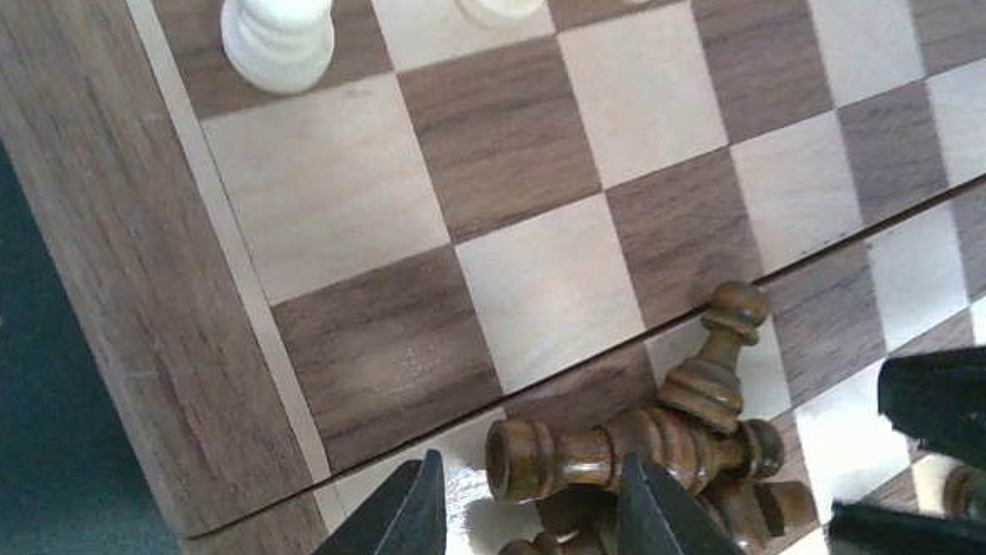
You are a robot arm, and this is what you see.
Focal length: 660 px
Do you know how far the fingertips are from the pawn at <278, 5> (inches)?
3
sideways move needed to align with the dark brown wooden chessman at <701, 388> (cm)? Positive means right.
+3
